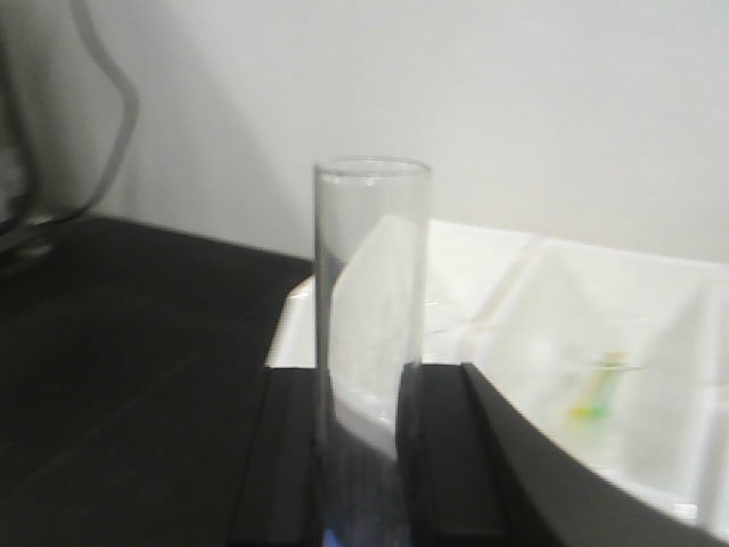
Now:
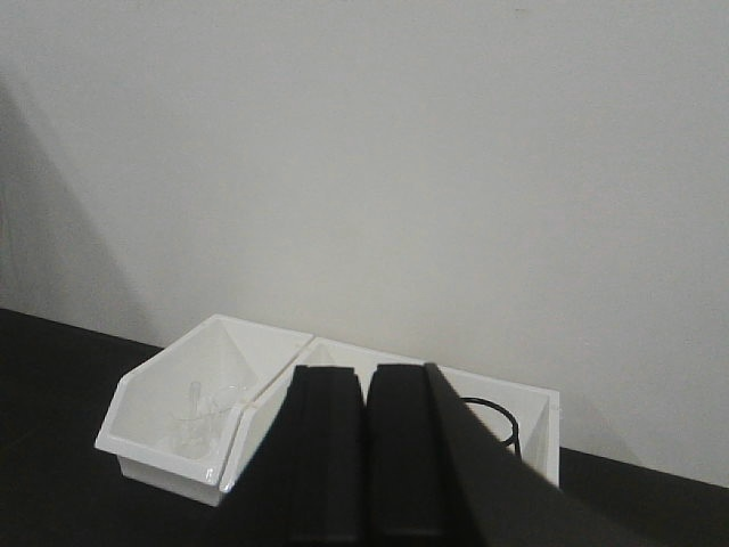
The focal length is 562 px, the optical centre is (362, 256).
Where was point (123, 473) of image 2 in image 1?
hidden
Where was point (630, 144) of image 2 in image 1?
out of view
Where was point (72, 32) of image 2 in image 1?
out of view
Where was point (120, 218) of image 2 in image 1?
[265, 103]
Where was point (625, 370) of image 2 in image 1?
out of view
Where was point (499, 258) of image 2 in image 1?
out of view
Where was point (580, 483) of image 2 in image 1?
out of view
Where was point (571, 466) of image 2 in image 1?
out of view
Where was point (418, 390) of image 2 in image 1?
on the gripper
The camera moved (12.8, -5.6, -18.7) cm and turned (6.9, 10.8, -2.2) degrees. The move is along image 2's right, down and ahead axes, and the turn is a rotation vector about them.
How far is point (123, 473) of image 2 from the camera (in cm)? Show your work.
Match in image 1: hidden, so can't triangulate
Depth ≈ 65.2 cm
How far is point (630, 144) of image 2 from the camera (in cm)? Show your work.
Match in image 1: out of view, so can't triangulate
Depth ≈ 60.9 cm
